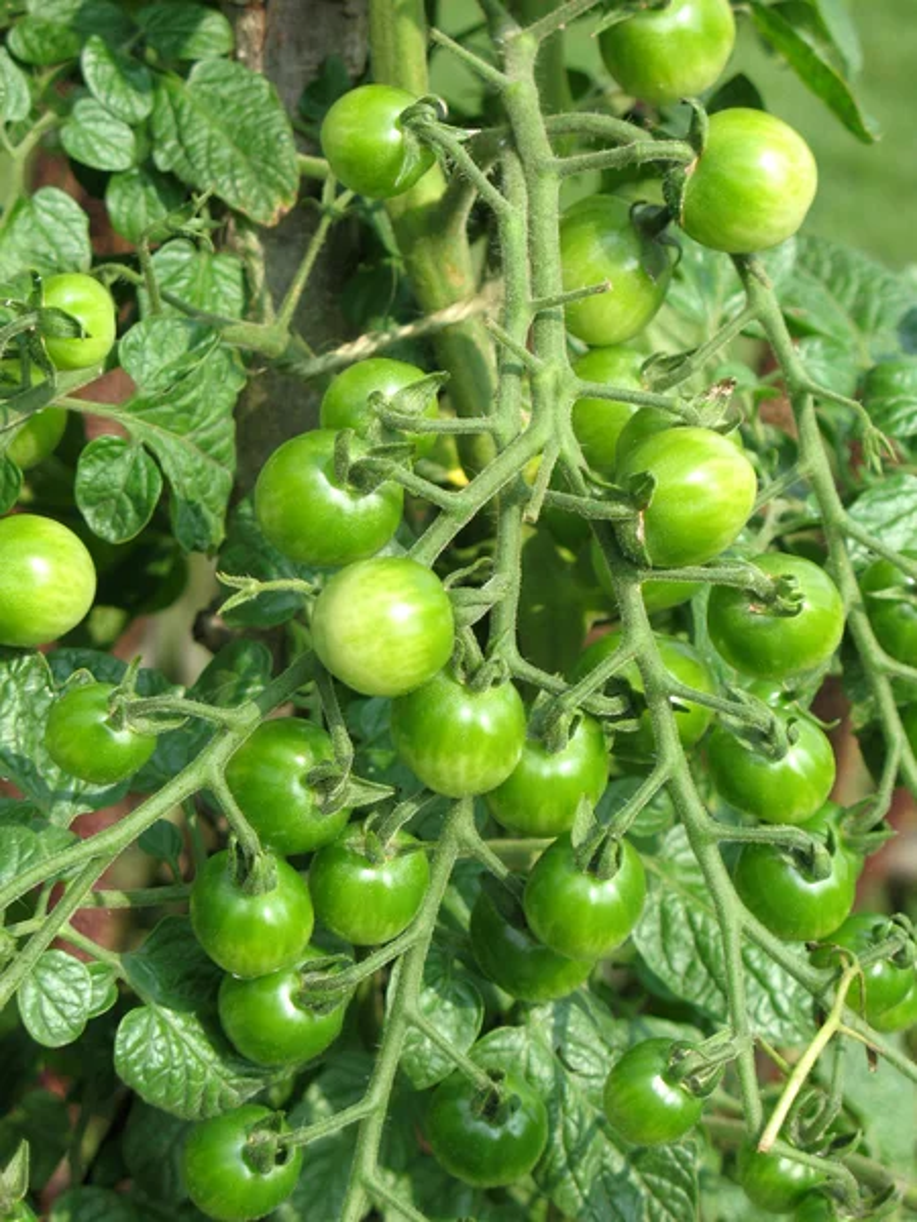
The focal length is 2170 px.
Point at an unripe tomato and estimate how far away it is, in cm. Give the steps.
Location: (614, 263)
Opposite edges: (598, 196), (622, 341)
Size in pixels = √((622 − 598)² + (341 − 196)²) = 147 px
Real size ≈ 2.7 cm
Distance = focal length × real size / size in pixels = 2170 × 2.7 / 147 = 39.9 cm
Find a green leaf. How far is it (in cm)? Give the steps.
Location: (704, 958)
Opposite edges: (646, 860), (789, 1043)
Size in pixels = √((789 − 646)² + (1043 − 860)²) = 232 px
Real size ≈ 4.6 cm
Distance = focal length × real size / size in pixels = 2170 × 4.6 / 232 = 43.0 cm
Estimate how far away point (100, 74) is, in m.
0.426
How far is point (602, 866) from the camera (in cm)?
35.6
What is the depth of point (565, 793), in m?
0.363
